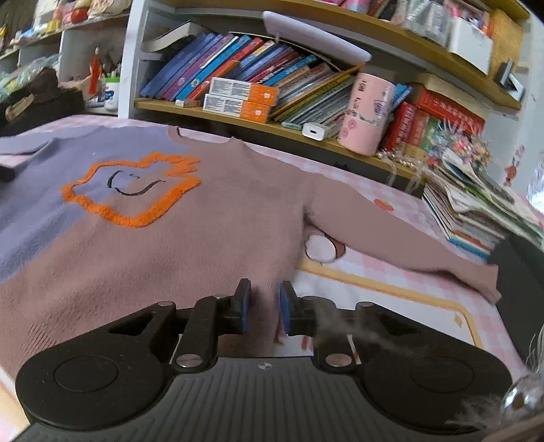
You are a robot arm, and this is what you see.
Q: What depth would a depth sensor at the camera report for the pink cup at <366, 115>?
A: 425mm
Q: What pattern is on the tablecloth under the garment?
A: Pink and white checks
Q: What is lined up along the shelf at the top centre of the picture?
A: It is a row of books.
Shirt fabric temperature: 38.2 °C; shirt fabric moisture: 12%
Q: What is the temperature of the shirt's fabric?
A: 38.2 °C
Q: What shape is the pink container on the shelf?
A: It is shaped like a cylinder.
